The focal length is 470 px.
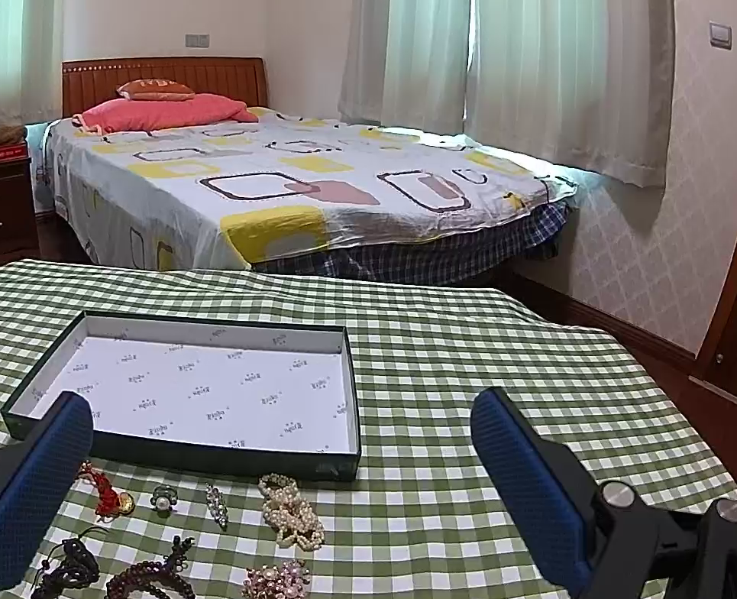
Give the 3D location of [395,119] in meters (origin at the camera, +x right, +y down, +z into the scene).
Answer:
(0.152, -0.845, 2.116)

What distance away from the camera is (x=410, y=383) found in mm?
527

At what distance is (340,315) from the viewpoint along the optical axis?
0.63 metres

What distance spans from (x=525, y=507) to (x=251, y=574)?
0.860 ft

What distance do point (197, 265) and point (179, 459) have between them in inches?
20.31

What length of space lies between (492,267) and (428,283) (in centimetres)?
32.2

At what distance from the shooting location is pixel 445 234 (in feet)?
3.87

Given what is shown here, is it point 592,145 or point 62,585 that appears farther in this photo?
point 592,145

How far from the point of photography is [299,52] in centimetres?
262.1

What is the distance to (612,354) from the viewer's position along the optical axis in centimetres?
62.7

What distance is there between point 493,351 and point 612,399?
0.575 feet

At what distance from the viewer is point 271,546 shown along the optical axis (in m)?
0.31

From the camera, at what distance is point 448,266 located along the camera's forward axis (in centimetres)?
125.5

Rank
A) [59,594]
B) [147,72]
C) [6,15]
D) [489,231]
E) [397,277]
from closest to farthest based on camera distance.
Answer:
[59,594] → [397,277] → [489,231] → [6,15] → [147,72]

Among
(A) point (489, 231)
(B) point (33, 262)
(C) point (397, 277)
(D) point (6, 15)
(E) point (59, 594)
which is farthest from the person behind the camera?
(D) point (6, 15)

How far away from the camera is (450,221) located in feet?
3.93

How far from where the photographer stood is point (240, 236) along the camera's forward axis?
0.78m

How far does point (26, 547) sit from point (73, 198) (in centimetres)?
189.6

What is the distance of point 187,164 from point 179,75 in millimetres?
1778

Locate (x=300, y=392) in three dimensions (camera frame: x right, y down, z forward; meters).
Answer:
(-0.070, 0.098, 0.485)

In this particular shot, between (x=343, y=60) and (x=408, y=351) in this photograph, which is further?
(x=343, y=60)

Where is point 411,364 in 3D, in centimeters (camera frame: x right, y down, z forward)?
(5.3, 7.8, 56.4)

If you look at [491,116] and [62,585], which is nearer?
[62,585]
